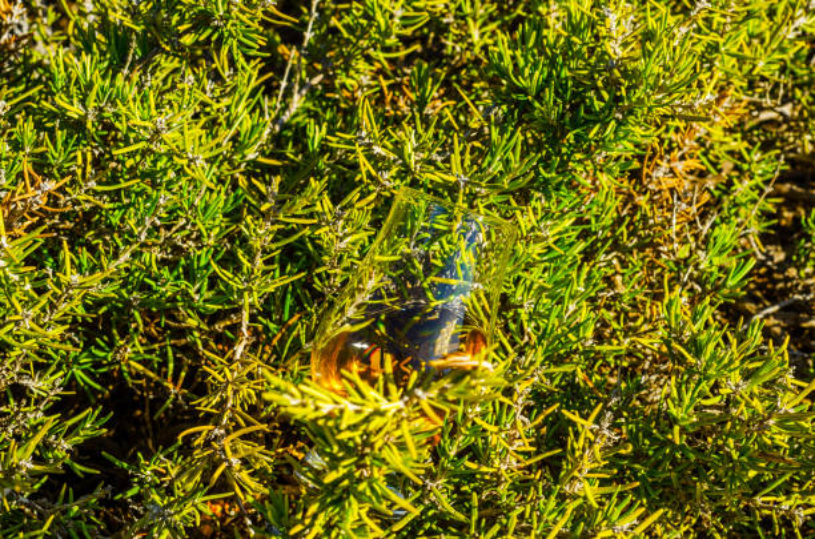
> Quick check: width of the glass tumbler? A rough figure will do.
71mm, roughly.
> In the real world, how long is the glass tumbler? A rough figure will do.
Approximately 103mm.
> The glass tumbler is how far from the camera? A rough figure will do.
The glass tumbler sits about 448mm away.
